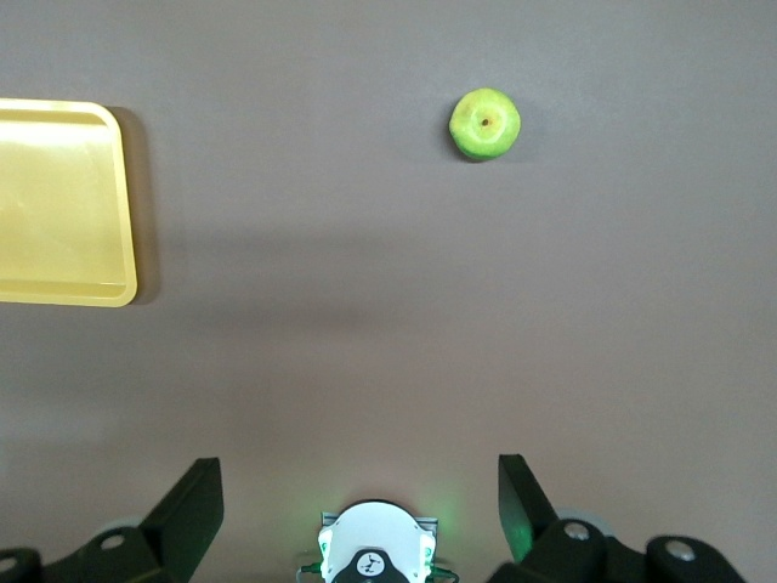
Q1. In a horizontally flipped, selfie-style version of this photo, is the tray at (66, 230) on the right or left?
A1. Right

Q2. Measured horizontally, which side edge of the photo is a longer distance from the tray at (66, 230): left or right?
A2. Right

